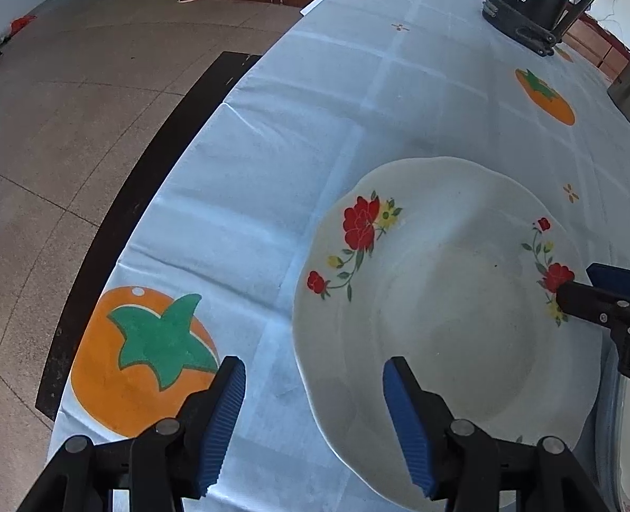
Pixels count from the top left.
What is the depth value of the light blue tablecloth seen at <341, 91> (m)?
0.227

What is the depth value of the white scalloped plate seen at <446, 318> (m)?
0.158

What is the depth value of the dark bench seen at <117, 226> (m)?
0.537

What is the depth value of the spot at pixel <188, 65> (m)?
1.512

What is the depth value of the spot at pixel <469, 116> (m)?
0.231

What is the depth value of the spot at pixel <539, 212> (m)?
0.162

